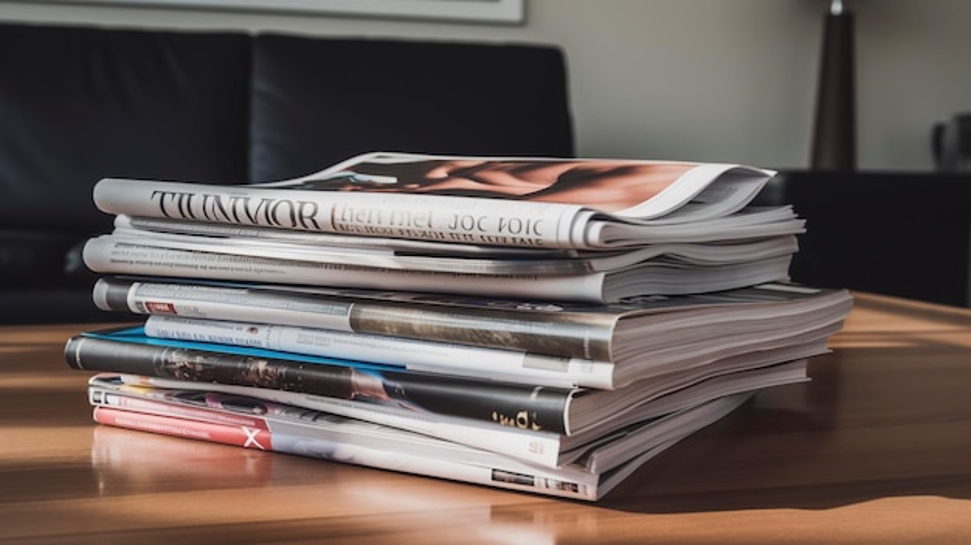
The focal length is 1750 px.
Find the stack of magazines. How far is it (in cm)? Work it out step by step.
Position in the image: (450, 314)
Opposite edges: (72, 339), (847, 308)
Apparent size = sqrt((847 - 72)^2 + (339 - 308)^2) = 776 px
True size: about 36.2 cm
Distance from the camera = focal length * true size / apparent size = 1750 * 36.2 / 776 = 81.6 cm
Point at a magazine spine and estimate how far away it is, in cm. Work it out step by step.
Position in the image: (368, 314)
Opposite edges: (93, 291), (610, 337)
Apparent size = sqrt((610 - 93)^2 + (337 - 291)^2) = 519 px
True size: about 23.8 cm
Distance from the camera = focal length * true size / apparent size = 1750 * 23.8 / 519 = 80.3 cm
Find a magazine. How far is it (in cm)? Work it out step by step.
Position in the image: (394, 382)
Opposite edges: (65, 357), (816, 351)
Apparent size = sqrt((816 - 65)^2 + (357 - 351)^2) = 751 px
True size: about 34.6 cm
Distance from the camera = focal length * true size / apparent size = 1750 * 34.6 / 751 = 80.6 cm
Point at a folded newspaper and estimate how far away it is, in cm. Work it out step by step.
Position in the image: (480, 202)
Opposite edges: (95, 196), (796, 221)
Apparent size = sqrt((796 - 95)^2 + (221 - 196)^2) = 701 px
True size: about 33.0 cm
Distance from the camera = focal length * true size / apparent size = 1750 * 33.0 / 701 = 82.4 cm
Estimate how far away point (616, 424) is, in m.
0.789
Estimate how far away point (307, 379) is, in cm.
81.9
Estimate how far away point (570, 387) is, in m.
0.753
